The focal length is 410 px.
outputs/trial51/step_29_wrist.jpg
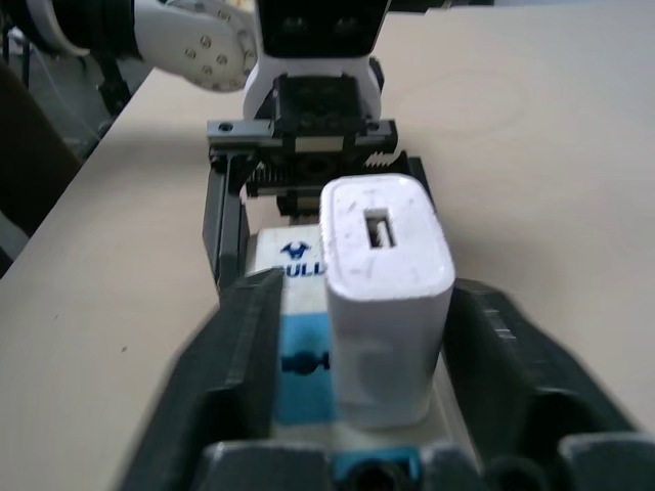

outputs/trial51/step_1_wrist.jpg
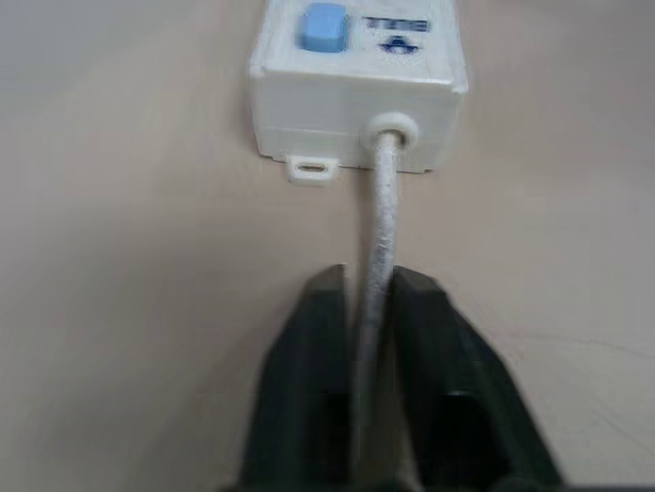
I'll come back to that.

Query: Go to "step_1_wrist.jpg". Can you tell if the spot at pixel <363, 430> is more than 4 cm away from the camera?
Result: Yes.
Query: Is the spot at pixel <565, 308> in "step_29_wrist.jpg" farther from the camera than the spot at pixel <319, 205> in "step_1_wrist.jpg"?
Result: Yes.
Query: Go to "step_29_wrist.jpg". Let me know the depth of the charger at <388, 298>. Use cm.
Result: 6.9
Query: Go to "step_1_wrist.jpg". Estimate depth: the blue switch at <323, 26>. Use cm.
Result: 10.8
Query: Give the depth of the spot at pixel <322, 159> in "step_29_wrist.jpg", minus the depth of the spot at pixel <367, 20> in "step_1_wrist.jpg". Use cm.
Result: 3.8
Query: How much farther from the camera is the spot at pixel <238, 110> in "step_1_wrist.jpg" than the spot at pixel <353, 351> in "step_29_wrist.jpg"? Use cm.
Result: 6.7
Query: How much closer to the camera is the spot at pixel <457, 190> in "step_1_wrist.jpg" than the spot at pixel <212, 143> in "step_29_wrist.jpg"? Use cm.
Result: 2.1
